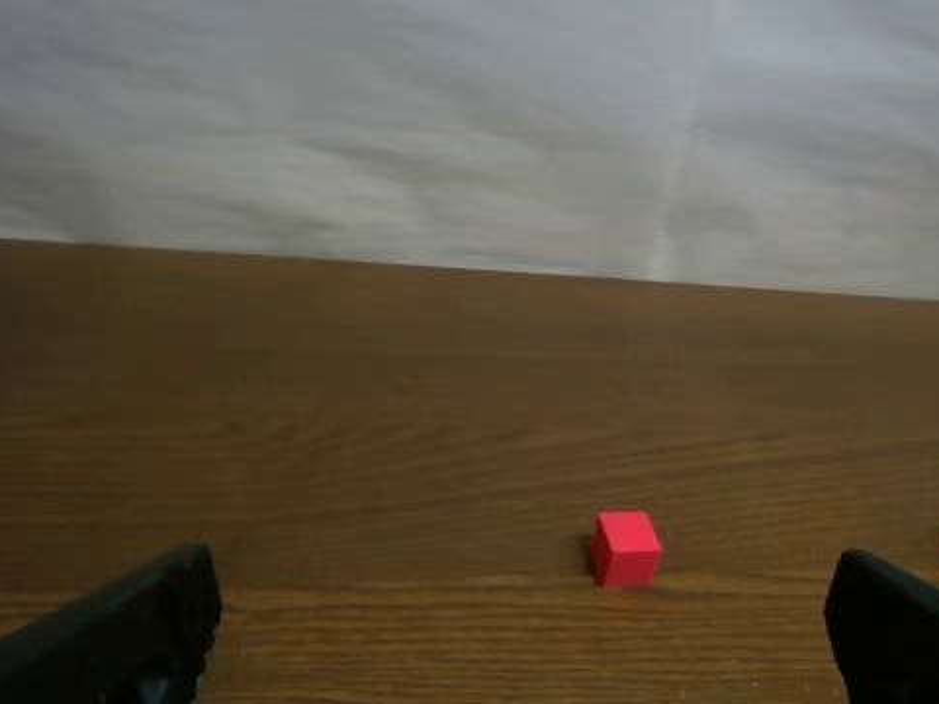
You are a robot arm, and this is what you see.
Report the depth value at the red cube. Give it in cm. Format: JSON
=> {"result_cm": 31.4}
Left of the end effector or right of it, where's the red cube? Format: JSON
=> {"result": "right"}
